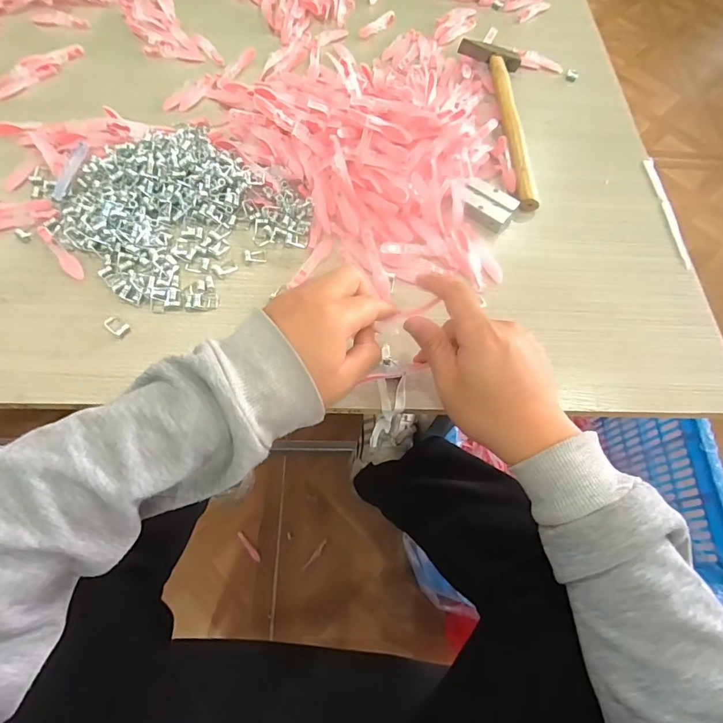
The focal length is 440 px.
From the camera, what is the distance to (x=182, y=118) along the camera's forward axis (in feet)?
1.869

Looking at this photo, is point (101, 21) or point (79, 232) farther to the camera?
point (101, 21)

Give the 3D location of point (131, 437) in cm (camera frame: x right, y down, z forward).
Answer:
(-13.7, 4.5, 26.6)

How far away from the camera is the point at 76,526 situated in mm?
257

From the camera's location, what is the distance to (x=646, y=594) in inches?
10.88

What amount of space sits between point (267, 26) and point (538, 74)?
405 mm

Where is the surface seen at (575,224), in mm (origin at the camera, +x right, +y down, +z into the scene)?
(248, -159, 516)

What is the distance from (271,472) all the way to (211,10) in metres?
0.925

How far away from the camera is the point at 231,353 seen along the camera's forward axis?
0.305 meters

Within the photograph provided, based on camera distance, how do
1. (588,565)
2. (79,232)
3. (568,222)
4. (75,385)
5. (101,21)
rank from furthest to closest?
(101,21) > (568,222) > (79,232) > (75,385) > (588,565)

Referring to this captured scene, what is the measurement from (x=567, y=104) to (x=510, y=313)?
373 millimetres

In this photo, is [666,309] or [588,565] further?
[666,309]

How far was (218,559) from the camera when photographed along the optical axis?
3.397 ft

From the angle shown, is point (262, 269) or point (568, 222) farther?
point (568, 222)

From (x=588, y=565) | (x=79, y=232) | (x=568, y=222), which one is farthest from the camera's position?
(x=568, y=222)

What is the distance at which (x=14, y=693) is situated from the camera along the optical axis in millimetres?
241

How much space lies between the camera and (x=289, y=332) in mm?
298

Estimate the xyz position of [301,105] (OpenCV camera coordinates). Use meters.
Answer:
(-0.073, -0.312, 0.542)

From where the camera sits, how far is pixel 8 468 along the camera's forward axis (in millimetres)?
248

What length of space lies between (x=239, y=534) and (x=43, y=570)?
2.832 feet

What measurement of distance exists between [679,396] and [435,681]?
38.4cm

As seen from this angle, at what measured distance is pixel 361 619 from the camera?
1.006 metres

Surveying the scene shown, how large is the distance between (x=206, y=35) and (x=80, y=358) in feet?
1.754
